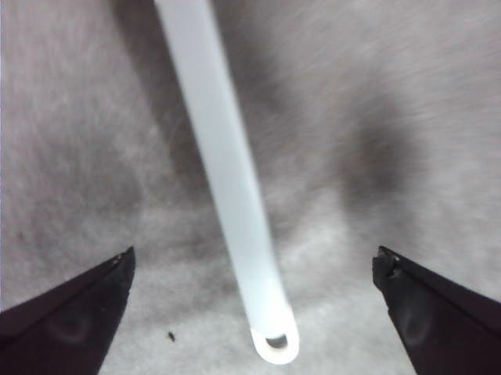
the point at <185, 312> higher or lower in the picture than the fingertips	lower
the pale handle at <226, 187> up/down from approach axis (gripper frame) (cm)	up 2.0
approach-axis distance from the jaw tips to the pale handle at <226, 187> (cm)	2.3
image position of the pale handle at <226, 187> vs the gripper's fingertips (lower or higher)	higher
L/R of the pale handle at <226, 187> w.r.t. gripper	left
